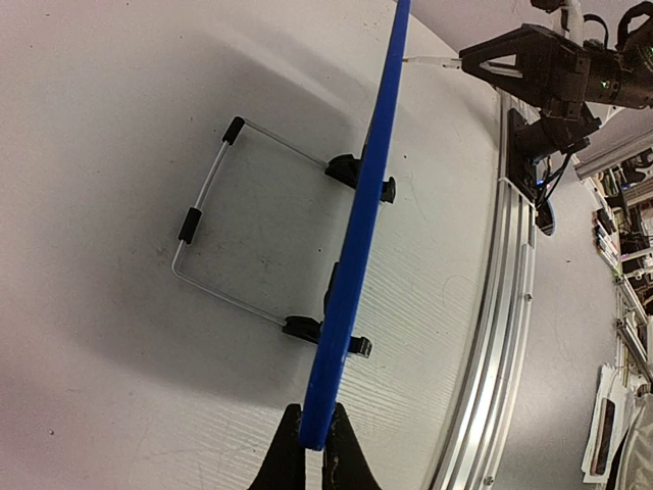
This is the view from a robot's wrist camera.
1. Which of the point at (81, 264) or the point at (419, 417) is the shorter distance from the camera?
the point at (81, 264)
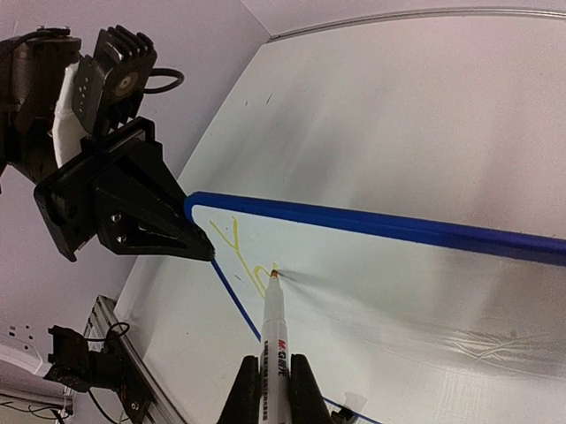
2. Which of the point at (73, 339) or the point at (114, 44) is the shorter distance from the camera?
the point at (114, 44)
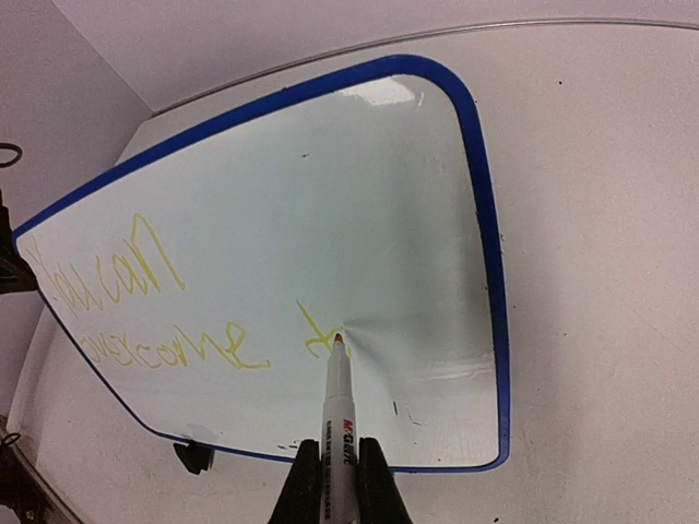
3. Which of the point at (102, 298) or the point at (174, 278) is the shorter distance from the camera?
the point at (174, 278)
